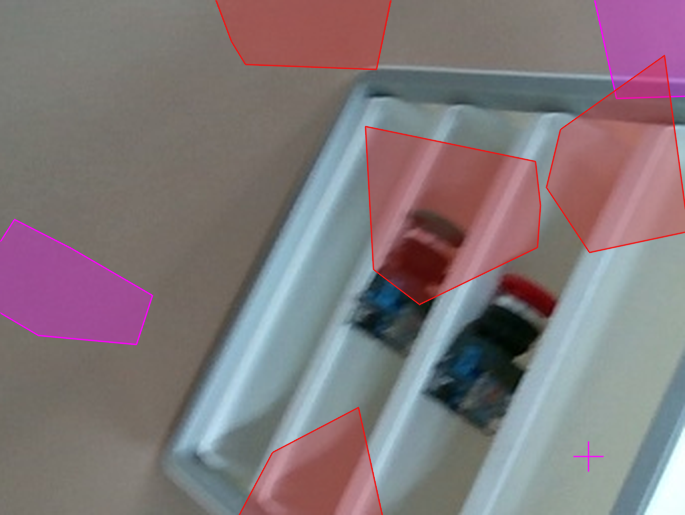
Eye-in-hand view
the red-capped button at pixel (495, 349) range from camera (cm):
38.5
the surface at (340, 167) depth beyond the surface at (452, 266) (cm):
7.0
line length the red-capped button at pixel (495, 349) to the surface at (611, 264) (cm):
7.3
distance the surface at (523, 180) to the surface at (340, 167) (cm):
13.9
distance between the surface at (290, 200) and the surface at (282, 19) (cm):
10.9
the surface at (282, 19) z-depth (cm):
47.2
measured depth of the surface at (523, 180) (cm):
40.0
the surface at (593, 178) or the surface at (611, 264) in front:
surface at (611, 264)
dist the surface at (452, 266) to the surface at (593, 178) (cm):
8.9
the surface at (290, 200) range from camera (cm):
50.4
